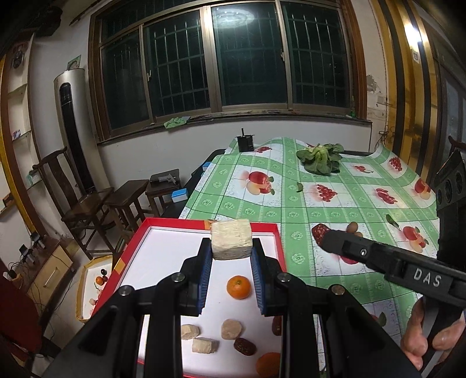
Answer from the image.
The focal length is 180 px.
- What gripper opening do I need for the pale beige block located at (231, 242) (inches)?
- 1.0 inches
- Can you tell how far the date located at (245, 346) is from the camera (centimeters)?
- 15.0 centimeters
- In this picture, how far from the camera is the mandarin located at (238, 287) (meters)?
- 0.210 meters
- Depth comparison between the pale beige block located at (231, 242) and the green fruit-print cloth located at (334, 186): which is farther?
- the green fruit-print cloth
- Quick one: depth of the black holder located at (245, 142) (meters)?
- 0.625 meters
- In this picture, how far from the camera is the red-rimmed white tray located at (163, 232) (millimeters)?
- 339 millimeters
